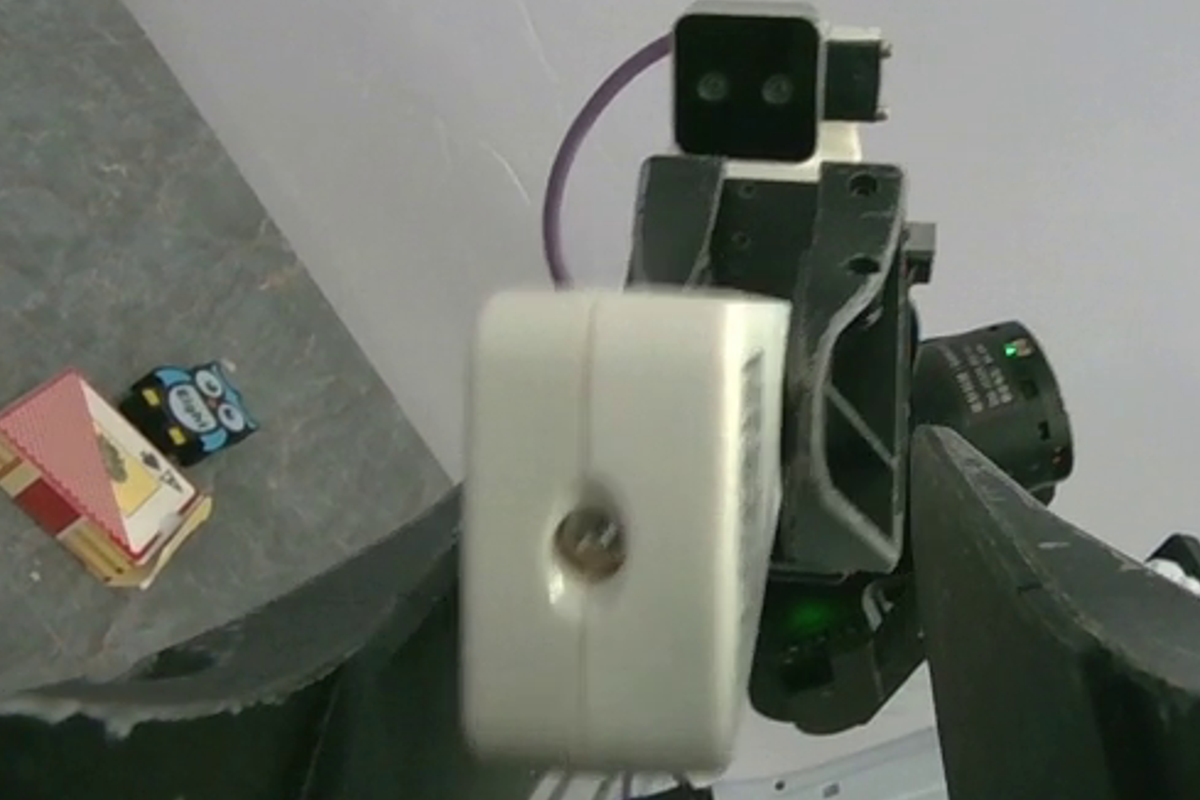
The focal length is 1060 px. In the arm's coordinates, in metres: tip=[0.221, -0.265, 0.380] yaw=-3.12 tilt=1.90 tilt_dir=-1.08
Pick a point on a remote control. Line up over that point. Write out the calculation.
Remote control: at (624, 553)
Where the gripper would land: below the picture
Error right in the picture ~ -0.023 m
Error up in the picture ~ -0.067 m, ignoring height (the point only appears above the landing spot because of the viewpoint)
Picture right, in the arm's axes = (cos(yaw), sin(yaw)) = (cos(-3.12), sin(-3.12)) = (-1.000, -0.022)
Picture up, in the arm's axes = (-sin(yaw), cos(yaw)) = (0.022, -1.000)
Move = error right * picture right + error up * picture up = -0.023 * (-1.000, -0.022) + (-0.067) * (0.022, -1.000) = (0.022, 0.068) m
New position = tip + move = (0.221, -0.265) + (0.022, 0.068) = (0.243, -0.197) m
Distance to move = sqrt(0.022**2 + 0.068**2) = 0.071 m
Lined up before the move (within 0.02 m)? 0.071 >= 0.02, so no
